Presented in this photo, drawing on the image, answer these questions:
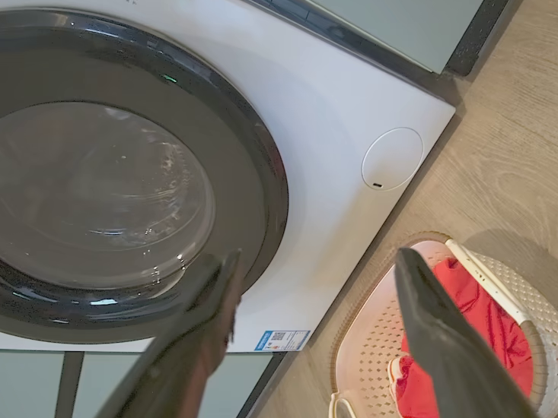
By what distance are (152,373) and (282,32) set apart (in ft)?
1.441

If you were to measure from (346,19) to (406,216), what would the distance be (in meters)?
0.353

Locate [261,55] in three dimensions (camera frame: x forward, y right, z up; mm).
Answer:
(448, -21, 185)

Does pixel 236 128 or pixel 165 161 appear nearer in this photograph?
pixel 236 128

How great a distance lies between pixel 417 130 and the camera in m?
0.564

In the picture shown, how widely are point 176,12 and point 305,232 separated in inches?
14.47

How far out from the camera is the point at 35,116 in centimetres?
44.6

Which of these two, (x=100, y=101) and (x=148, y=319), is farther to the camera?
(x=148, y=319)

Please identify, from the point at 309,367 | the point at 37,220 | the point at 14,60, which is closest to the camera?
the point at 14,60

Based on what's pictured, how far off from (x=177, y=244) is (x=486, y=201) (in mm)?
464

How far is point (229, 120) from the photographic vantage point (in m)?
0.446

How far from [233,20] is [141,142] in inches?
7.53

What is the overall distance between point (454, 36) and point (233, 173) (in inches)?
14.42

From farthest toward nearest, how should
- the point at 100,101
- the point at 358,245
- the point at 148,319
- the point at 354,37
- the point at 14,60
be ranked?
the point at 358,245 → the point at 148,319 → the point at 354,37 → the point at 100,101 → the point at 14,60

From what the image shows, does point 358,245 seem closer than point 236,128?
No

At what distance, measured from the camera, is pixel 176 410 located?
73 mm

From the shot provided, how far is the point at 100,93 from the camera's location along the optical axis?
423 millimetres

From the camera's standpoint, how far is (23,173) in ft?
1.626

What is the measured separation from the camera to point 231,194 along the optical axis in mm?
525

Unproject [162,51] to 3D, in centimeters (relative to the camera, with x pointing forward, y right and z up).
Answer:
(38.6, -11.7, 16.0)

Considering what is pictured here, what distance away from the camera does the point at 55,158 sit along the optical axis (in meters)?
0.492

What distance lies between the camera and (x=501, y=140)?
51.4 centimetres

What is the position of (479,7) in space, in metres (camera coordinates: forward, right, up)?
(0.491, 0.281, 0.283)
